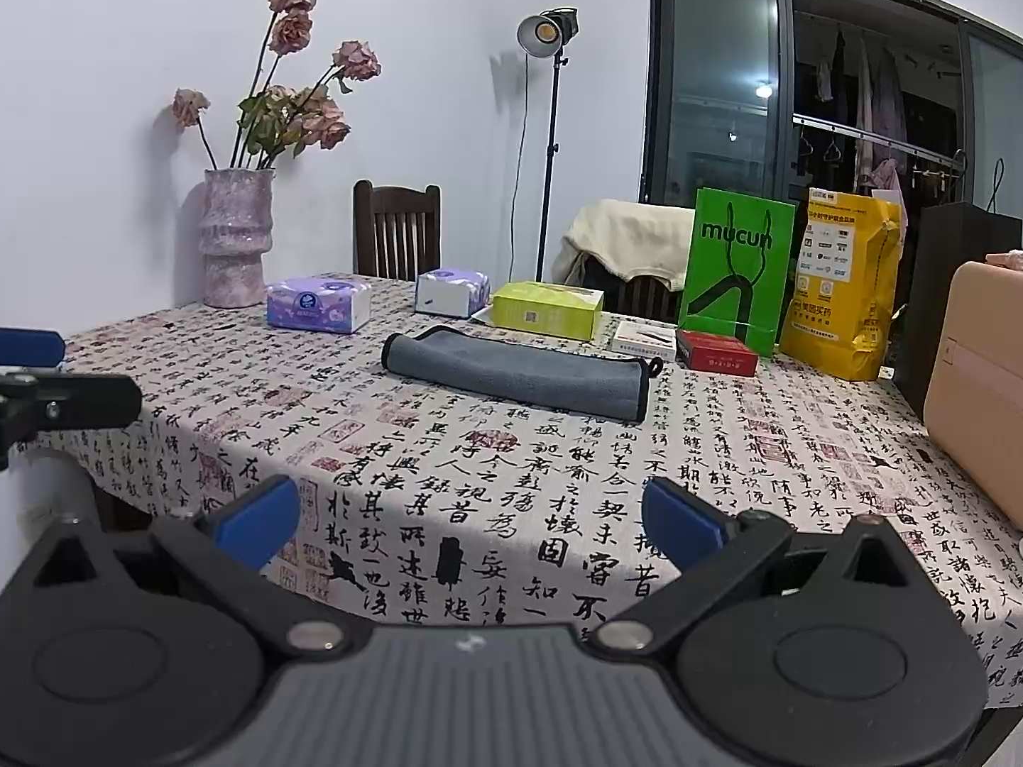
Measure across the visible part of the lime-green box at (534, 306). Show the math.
Actual size ≈ 16.9 cm
Opposite edges: (492, 300), (598, 316)
Apparent size = √((598 - 492)² + (316 - 300)²) = 107 px
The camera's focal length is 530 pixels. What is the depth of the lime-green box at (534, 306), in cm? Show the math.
Distance from the camera = focal length × actual size / apparent size = 530 × 16.9 / 107 = 83.7 cm
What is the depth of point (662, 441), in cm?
47.5
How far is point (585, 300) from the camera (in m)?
0.852
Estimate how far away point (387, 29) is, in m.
1.246
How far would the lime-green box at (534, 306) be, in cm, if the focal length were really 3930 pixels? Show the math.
Distance from the camera = focal length × actual size / apparent size = 3930 × 16.9 / 107 = 620.7 cm
